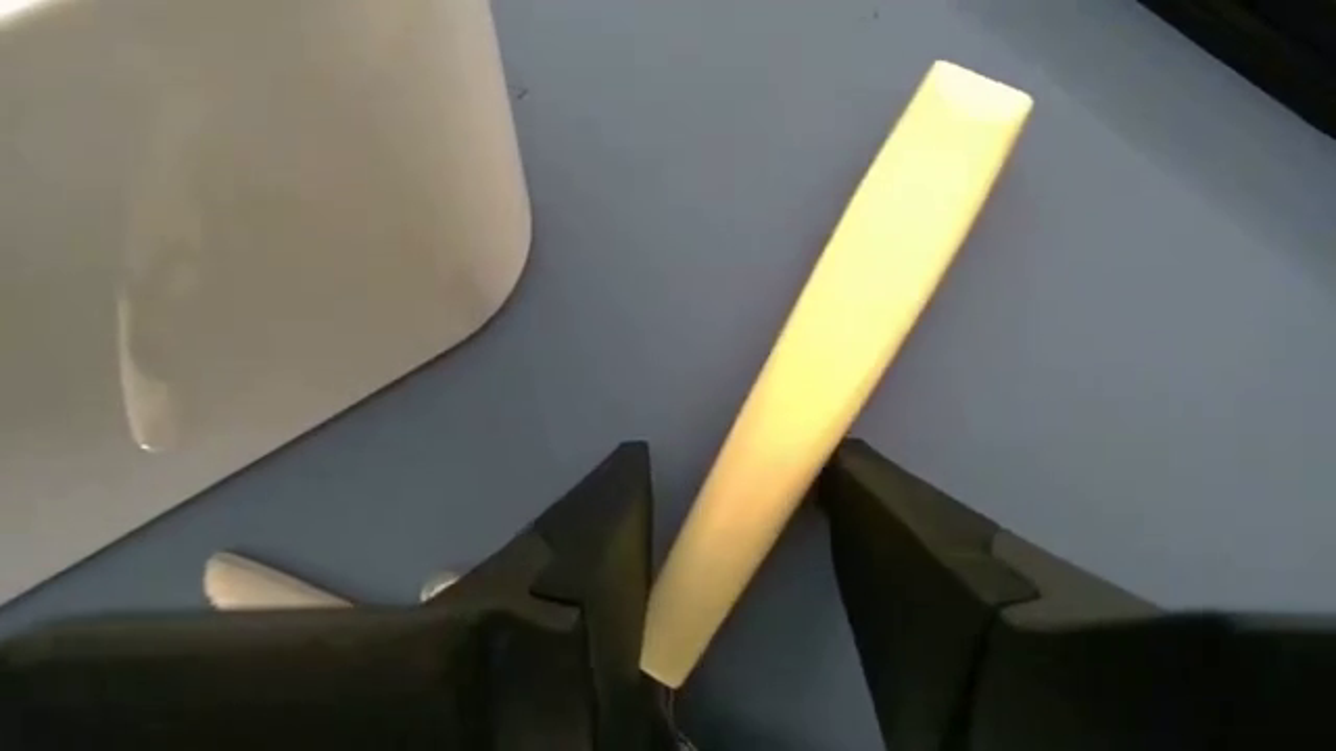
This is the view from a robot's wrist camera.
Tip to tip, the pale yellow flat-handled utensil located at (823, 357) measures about 96 millimetres.
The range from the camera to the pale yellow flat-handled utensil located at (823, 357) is 94 millimetres.
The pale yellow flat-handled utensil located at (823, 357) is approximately 15 millimetres in width.
